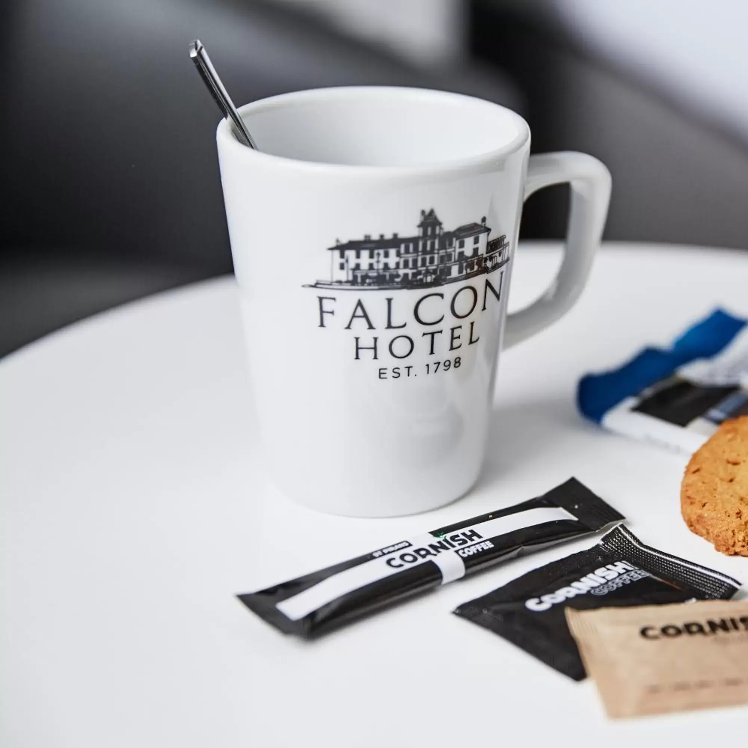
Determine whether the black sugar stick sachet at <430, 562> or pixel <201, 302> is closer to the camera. the black sugar stick sachet at <430, 562>
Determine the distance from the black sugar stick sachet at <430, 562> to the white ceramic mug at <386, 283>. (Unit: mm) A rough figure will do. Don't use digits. seventy-one millimetres
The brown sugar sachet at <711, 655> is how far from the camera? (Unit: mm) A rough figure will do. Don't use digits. three hundred seventy-nine millimetres
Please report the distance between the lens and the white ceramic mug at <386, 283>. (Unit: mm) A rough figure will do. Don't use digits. four hundred five millimetres
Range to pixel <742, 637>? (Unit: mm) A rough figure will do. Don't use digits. three hundred eighty-five millimetres
